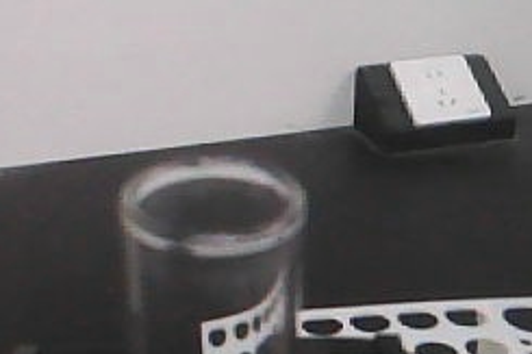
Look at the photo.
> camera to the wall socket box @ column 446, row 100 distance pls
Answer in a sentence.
The estimated depth of the wall socket box @ column 446, row 100 from the camera is 111.2 cm.
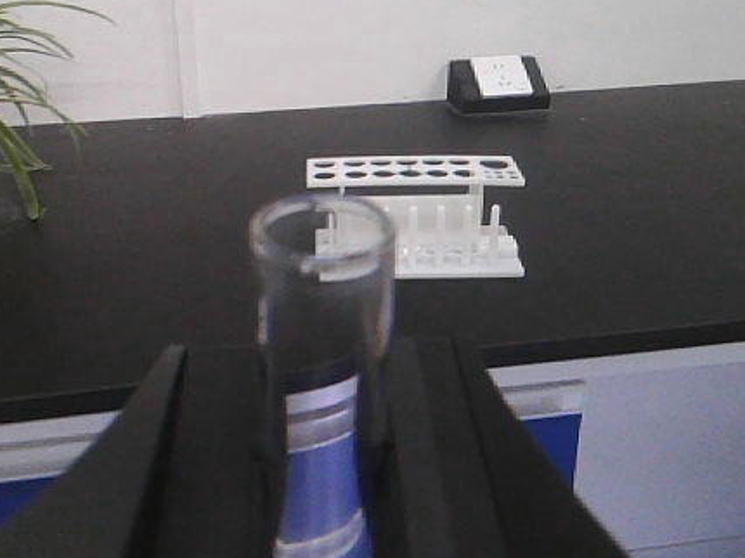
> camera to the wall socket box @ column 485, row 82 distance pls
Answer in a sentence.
The estimated depth of the wall socket box @ column 485, row 82 from the camera is 137.9 cm.
